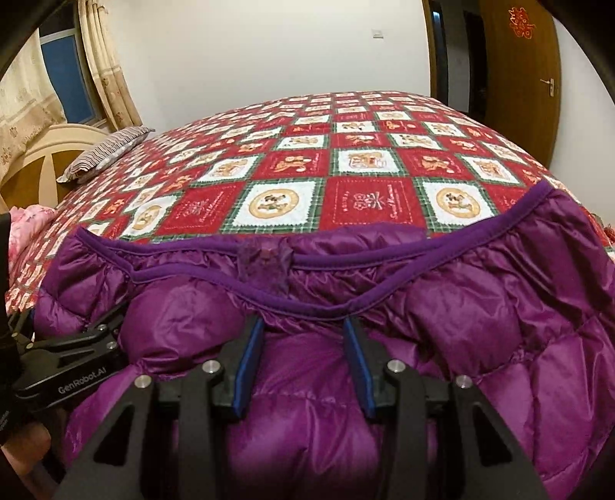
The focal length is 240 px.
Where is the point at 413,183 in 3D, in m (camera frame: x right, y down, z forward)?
(0.125, -0.088, 0.230)

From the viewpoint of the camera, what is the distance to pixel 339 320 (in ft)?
0.38

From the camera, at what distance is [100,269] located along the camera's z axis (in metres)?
0.14

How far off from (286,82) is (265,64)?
24.6 cm

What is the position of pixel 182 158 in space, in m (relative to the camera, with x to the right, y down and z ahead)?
(-0.273, -0.240, 0.457)

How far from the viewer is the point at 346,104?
60.8 cm

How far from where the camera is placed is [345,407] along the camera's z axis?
0.07 metres

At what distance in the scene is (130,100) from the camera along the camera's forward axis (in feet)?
3.65

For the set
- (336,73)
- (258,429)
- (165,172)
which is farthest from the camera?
(336,73)

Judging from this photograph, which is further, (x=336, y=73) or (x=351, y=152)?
(x=336, y=73)

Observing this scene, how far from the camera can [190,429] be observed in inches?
1.79

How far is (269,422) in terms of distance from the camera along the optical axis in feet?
0.22

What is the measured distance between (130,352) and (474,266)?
181 millimetres

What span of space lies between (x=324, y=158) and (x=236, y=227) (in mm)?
162

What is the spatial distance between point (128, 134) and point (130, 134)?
20 millimetres

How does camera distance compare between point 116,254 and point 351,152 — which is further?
point 351,152

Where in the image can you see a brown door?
(519,77)

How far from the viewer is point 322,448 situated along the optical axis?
0.201ft
